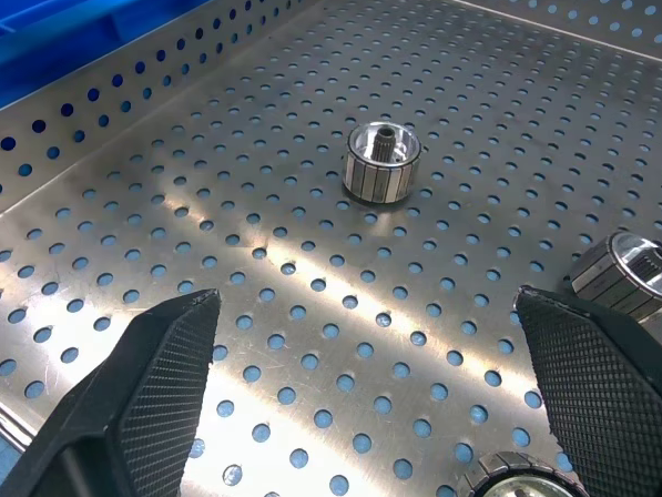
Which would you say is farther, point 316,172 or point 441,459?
point 316,172

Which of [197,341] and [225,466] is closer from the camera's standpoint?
[197,341]

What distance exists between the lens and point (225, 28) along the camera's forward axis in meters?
0.290

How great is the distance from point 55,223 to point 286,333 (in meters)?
0.128

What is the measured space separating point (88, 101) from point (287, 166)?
0.108m

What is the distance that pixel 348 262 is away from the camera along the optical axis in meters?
0.213

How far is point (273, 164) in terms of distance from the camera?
25.0cm

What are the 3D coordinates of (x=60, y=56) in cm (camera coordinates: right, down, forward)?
(-12.8, -9.1, 20.4)

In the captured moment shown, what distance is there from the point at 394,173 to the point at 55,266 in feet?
0.550

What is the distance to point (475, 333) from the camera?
0.194 meters

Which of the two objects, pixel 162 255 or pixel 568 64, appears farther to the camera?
pixel 568 64

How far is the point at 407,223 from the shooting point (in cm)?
23.1

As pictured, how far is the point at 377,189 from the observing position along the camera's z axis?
233mm

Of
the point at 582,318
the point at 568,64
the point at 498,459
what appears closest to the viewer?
the point at 582,318

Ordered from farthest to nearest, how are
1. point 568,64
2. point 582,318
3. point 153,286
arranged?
point 568,64
point 153,286
point 582,318

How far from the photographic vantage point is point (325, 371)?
0.582 feet

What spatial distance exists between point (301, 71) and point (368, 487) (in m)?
0.265

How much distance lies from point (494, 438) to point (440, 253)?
88 millimetres

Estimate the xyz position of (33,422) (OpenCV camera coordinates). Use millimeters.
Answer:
(-107, 63, 155)

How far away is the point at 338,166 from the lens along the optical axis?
0.253 m

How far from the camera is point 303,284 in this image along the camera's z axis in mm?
202

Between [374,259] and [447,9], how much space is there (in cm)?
29.4

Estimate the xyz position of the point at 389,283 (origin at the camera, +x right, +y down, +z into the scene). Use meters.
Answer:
(0.027, 0.016, 0.207)
